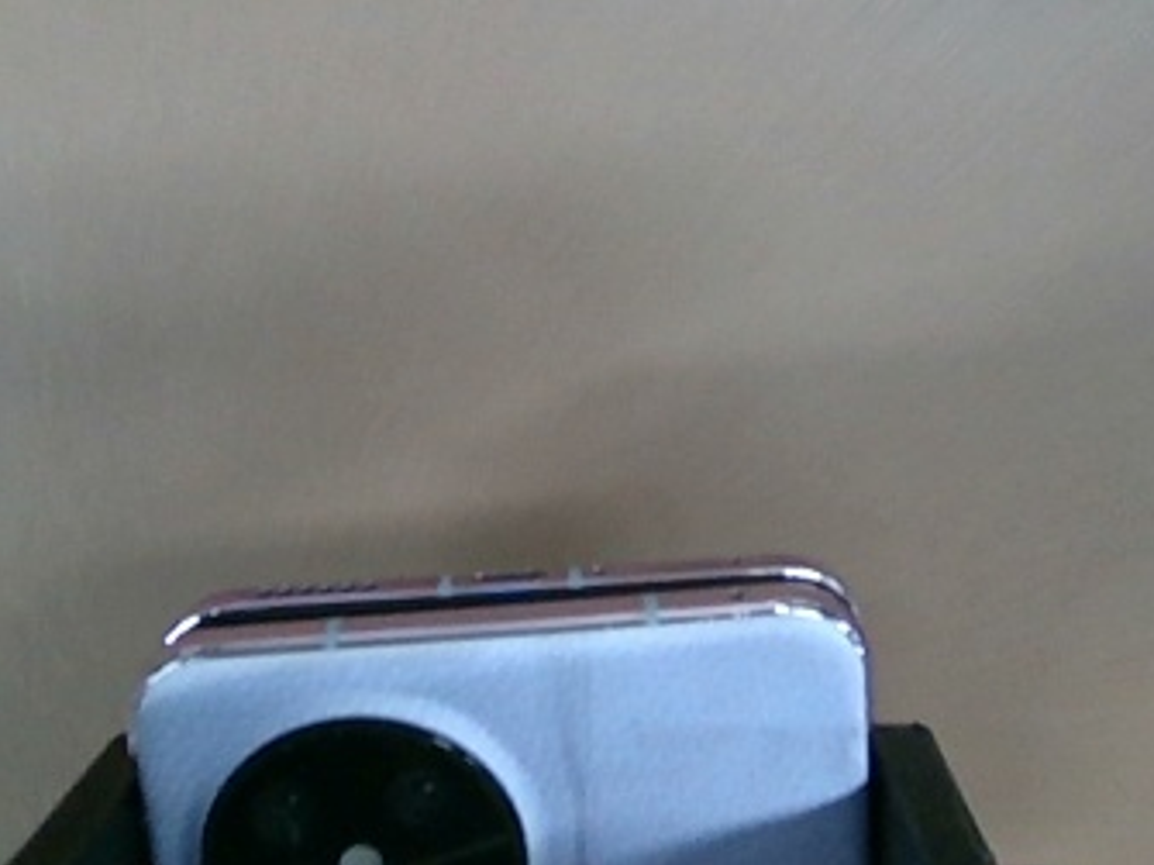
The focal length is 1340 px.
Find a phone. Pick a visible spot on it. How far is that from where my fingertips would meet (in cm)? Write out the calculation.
Where the fingertips would meet: pixel (523, 763), depth ≈ 16.4 cm
Phone: pixel (514, 832), depth ≈ 12.9 cm
Forward = object depth - fingertip depth = 12.9 - 16.4 = -3.5 cm
Right of the fingertips ≈ 0.1 cm
Down from the fingertips ≈ -0.6 cm
Distance = sqrt(forward^2 + right^2 + down^2) = sqrt((-3.5)^2 + 0.1^2 + (-0.6)^2) = 3.6 cm
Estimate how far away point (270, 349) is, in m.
0.210
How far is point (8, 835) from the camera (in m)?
0.219
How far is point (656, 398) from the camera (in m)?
0.213
